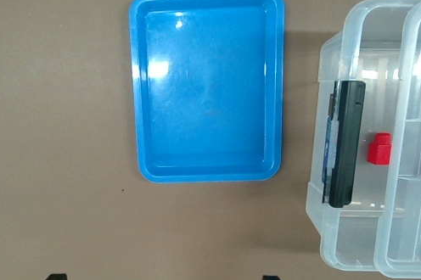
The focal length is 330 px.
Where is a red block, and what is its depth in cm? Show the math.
Location: (378, 148)
Edges: (378, 165), (381, 133)
Span in pixels = √((381 − 378)² + (165 − 133)²) = 32 px
True span ≈ 5.9 cm
Distance = focal length × true span ÷ span in pixels = 330 × 5.9 ÷ 32 = 60.8 cm
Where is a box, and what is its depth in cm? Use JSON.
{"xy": [335, 227], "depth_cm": 48.7}
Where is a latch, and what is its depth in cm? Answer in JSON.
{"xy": [344, 142], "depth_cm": 45.4}
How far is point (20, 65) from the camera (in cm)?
61.2
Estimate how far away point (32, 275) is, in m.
0.710
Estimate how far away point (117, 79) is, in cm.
61.3
